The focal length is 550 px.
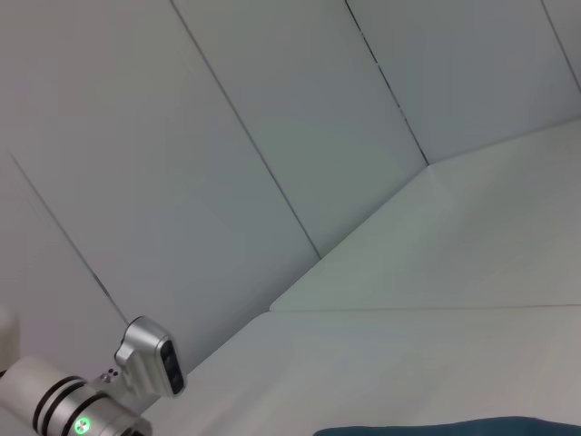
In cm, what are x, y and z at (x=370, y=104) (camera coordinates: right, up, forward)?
(17.7, 27.5, 130.3)

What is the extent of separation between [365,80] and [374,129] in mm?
119

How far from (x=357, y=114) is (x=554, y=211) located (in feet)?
2.00

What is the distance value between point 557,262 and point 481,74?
638 millimetres

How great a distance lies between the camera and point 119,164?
38.64 inches

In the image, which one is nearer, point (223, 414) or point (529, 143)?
point (223, 414)

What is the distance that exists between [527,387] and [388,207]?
0.76 m

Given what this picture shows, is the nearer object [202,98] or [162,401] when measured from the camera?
[162,401]

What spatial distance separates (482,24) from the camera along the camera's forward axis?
1098 mm

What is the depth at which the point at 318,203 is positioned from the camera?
3.901ft

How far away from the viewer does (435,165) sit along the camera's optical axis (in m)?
1.32

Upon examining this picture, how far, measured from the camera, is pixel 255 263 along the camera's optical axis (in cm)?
109.2

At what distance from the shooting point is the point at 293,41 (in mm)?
1213

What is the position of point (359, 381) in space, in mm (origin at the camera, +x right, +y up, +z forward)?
(72, -181, 618)

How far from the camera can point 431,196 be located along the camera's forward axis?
3.639ft

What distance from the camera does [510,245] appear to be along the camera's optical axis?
72.6 centimetres

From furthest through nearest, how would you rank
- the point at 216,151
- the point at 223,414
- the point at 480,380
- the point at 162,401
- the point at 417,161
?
the point at 417,161 > the point at 216,151 > the point at 162,401 > the point at 223,414 > the point at 480,380

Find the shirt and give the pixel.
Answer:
(454, 427)
